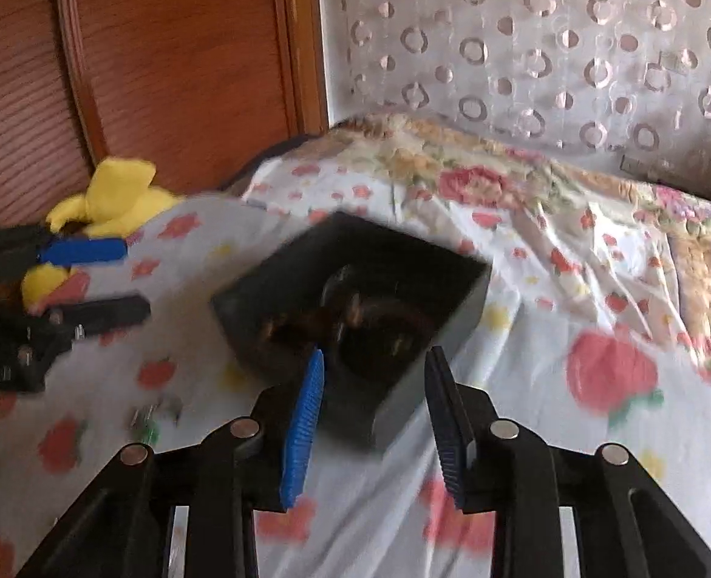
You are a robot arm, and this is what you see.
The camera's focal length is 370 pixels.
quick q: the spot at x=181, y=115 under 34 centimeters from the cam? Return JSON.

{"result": false}

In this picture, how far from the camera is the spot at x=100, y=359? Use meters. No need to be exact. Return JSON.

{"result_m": 0.25}

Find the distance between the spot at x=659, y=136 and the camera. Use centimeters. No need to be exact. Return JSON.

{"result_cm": 125}

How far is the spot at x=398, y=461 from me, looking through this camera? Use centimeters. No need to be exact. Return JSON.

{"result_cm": 19}

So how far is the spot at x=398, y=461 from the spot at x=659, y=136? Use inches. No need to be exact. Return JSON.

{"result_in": 78}

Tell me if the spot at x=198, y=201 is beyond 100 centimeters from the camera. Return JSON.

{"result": false}

